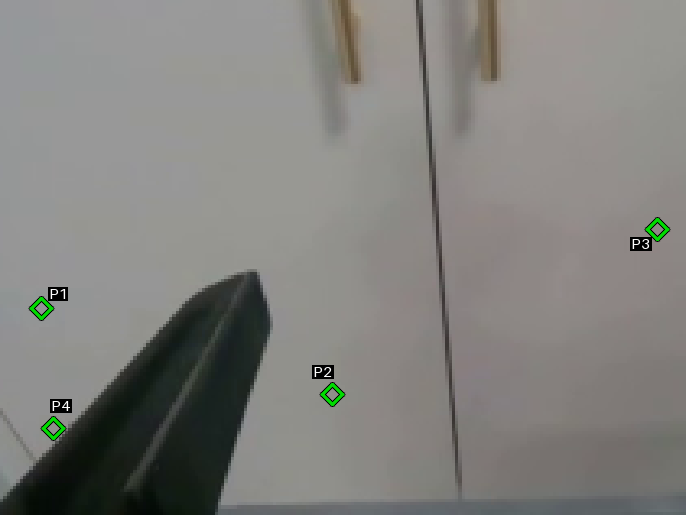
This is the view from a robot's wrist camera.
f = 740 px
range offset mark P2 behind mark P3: 4.8 inches
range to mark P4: 25.5 inches
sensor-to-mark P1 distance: 22.5 inches
